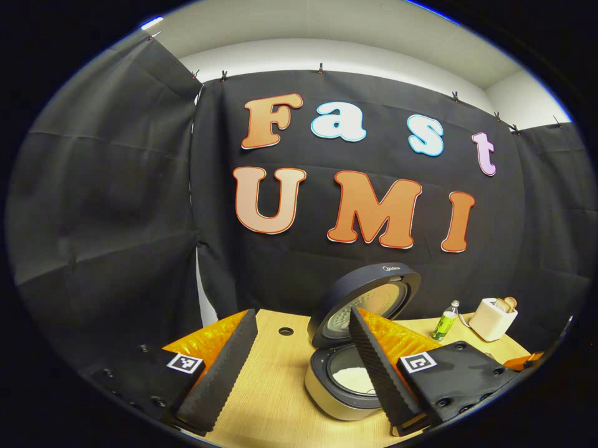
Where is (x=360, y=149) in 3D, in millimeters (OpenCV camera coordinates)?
(248, -344, 729)

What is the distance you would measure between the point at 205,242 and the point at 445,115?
142.0 centimetres

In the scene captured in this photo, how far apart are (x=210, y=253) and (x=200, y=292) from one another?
270mm

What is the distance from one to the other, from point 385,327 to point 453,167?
36.50 inches

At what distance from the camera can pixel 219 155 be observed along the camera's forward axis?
2.815ft

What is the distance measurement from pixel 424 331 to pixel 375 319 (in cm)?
81.5

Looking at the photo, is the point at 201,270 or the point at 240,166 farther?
the point at 201,270

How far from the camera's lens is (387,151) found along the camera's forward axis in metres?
0.711

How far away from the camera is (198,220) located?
88.7 cm

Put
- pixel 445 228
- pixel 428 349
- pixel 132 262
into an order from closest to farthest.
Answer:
pixel 428 349 → pixel 132 262 → pixel 445 228

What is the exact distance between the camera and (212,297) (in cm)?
95.8

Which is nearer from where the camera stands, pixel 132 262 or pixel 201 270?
pixel 132 262

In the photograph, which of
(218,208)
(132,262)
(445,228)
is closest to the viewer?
(132,262)

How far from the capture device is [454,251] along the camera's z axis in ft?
2.286

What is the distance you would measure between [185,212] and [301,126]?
68.9 cm

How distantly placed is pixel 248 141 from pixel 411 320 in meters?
1.192

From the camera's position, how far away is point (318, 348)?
0.361m

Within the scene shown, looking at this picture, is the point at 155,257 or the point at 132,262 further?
the point at 155,257

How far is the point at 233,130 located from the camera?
798 millimetres

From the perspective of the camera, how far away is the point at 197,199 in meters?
0.868

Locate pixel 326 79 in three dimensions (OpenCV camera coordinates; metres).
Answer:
(0.129, -0.798, 0.719)

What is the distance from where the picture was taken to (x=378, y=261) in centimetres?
75.9

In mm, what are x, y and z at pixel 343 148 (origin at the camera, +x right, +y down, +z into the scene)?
(180, -349, 739)
